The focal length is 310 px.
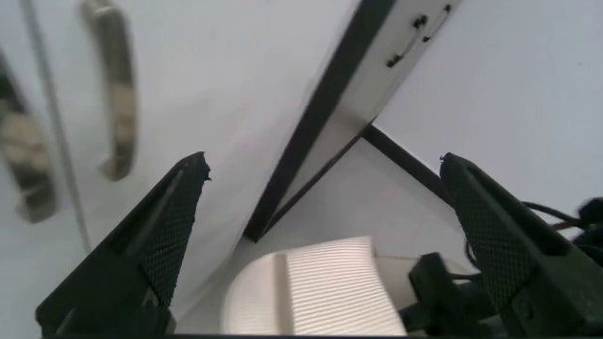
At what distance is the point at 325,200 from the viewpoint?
3.500 ft

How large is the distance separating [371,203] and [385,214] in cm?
6.5

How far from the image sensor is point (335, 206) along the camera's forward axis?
1071mm

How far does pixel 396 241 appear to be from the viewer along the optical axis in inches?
44.11

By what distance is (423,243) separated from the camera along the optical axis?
1.184 meters

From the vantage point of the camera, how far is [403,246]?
1.120 metres

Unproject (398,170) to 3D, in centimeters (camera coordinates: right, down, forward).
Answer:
(42.3, 0.7, 136.3)

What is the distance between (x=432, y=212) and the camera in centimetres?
131.7

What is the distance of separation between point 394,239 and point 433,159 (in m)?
0.383

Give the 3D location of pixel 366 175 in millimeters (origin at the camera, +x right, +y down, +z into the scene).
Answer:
(254, 25, 1238)

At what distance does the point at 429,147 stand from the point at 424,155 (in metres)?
0.044

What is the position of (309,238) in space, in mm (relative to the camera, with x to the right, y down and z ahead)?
(22, 213, 946)

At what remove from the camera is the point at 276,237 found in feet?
2.943

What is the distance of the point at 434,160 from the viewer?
4.126 feet

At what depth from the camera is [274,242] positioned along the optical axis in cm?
88.6
